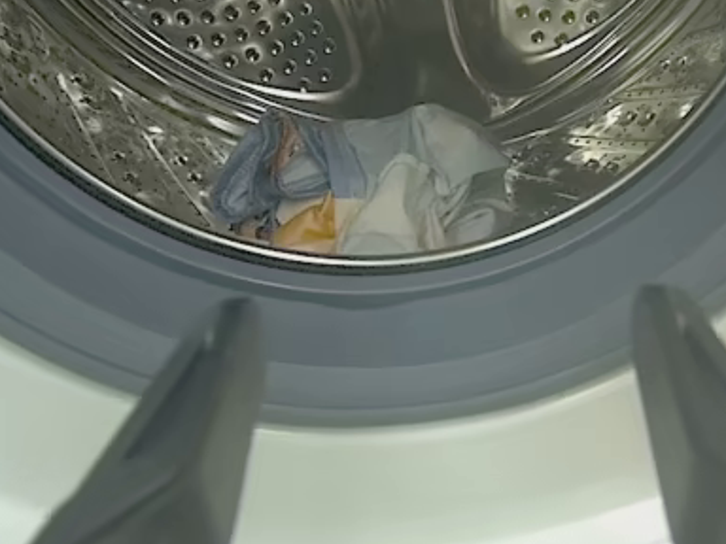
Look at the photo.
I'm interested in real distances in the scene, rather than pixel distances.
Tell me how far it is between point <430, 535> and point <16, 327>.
Roughly 16.6 centimeters.
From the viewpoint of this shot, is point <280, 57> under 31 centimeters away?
No.
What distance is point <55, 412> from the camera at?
Roughly 32.4 centimeters.
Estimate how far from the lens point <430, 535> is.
Roughly 36.2 centimeters.
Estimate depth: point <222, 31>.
Roughly 58.3 centimeters.
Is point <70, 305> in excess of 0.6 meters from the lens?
No.
